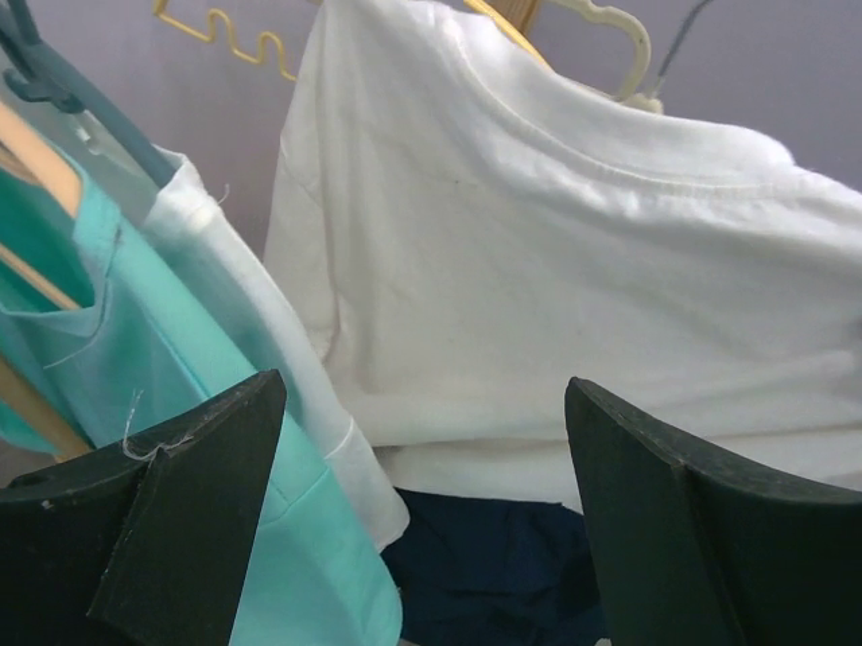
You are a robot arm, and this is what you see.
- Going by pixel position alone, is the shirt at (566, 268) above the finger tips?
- Yes.
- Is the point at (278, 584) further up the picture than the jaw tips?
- No.
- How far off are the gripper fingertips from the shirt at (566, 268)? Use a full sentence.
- The separation between the fingertips and the shirt at (566, 268) measures 121 mm.
